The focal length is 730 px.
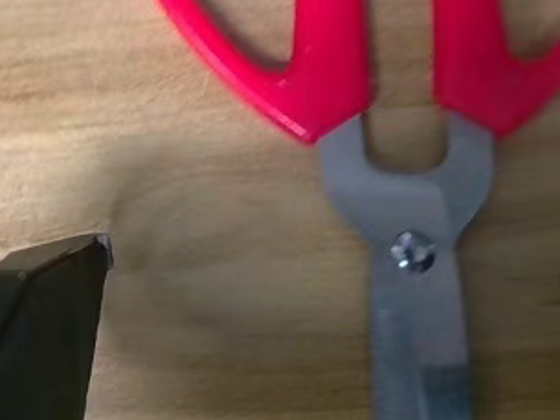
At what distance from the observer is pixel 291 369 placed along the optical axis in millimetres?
109

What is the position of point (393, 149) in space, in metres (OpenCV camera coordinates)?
(0.018, -0.009, 0.113)

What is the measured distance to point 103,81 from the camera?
118 millimetres

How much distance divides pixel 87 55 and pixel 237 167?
3.1 centimetres

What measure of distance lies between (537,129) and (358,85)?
0.028 m

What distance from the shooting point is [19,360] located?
73 mm

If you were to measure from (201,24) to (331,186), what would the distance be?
0.033 meters

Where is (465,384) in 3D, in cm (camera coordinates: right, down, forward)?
(2.7, 2.5, 10.4)

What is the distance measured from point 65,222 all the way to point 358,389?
52mm

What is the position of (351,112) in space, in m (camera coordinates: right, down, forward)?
(0.011, -0.015, 0.112)

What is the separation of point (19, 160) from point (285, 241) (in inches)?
1.76

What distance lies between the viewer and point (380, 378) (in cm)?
10.7

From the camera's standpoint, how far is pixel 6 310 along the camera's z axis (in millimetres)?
74

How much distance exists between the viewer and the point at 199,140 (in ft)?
0.378

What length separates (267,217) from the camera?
0.370ft

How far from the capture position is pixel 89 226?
114 mm

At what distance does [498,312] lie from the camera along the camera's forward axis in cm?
10.7

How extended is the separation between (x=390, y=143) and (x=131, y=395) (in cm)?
5.5
